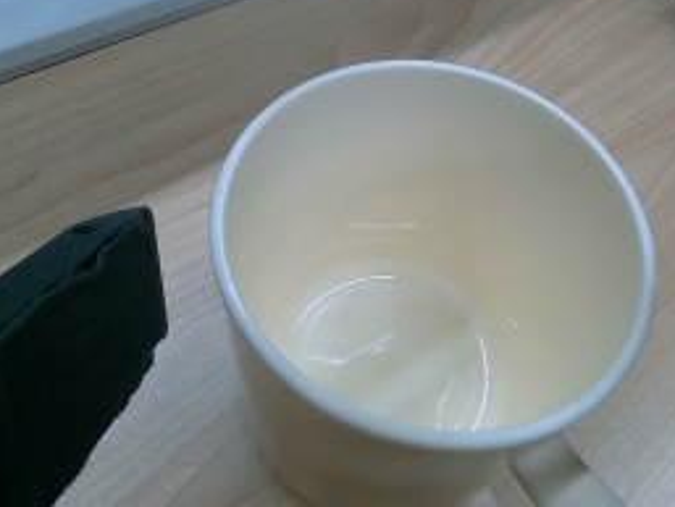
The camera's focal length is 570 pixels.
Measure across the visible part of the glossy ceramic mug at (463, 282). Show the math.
Physical size ≈ 7.6 cm
Edges: (219, 282), (655, 282)
Size in pixels = 655 - 219 = 436 px
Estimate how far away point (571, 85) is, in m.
0.268
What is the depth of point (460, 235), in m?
0.170
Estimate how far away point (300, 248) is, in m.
0.160
